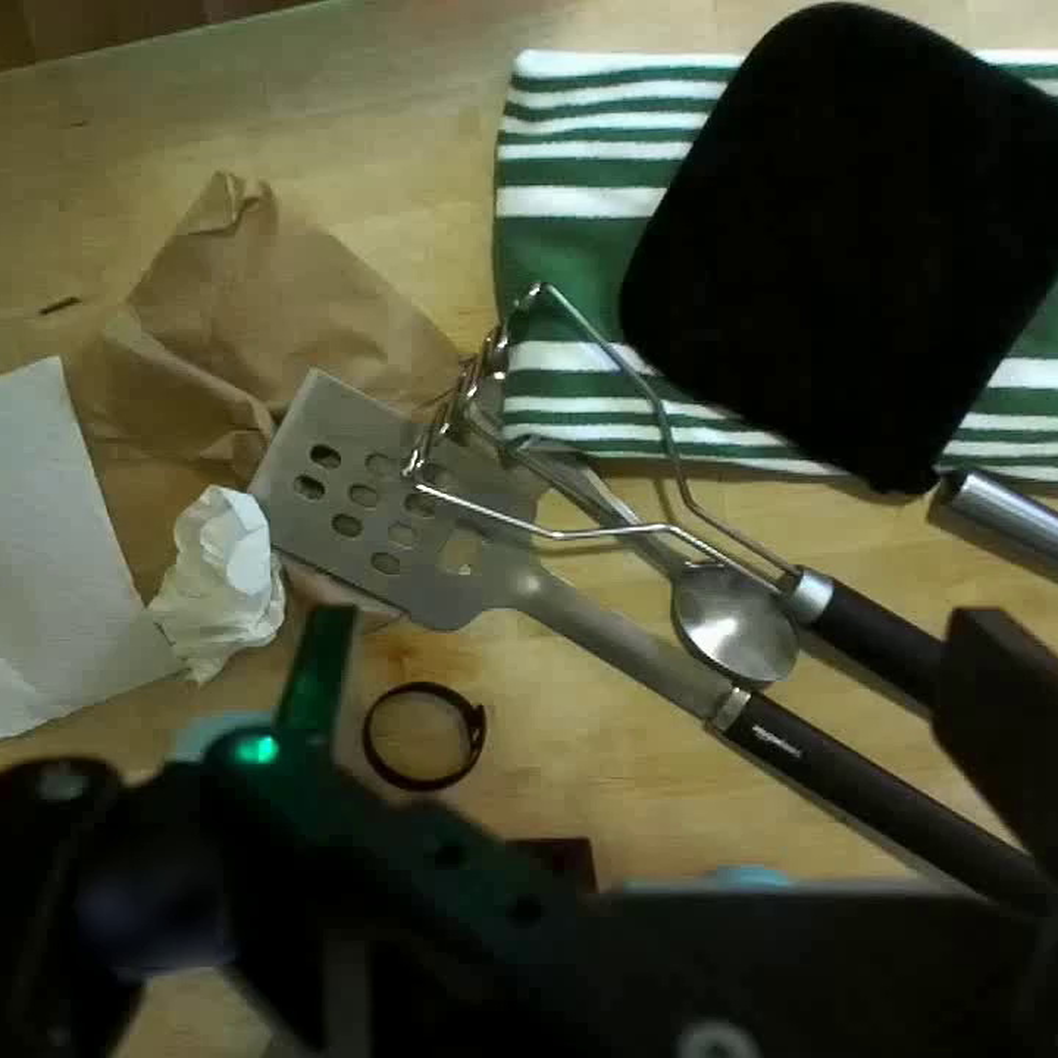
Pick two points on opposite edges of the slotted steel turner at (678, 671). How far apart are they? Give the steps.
Physical span ≈ 40.7 cm
Opposite edges: (272, 444), (1039, 873)
Span in the image = √((1039 - 272)² + (873 - 444)²) = 879 px
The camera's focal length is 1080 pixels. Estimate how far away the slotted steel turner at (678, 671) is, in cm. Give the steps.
Distance from the camera = focal length · physical span / span in the image = 1080 · 40.7 / 879 = 50.0 cm
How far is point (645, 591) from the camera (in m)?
0.51
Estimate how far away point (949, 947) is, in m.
0.09
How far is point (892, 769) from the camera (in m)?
0.52
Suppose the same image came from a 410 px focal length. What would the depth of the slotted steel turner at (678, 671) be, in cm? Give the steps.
Distance from the camera = focal length · physical span / span in the image = 410 · 40.7 / 879 = 19.0 cm
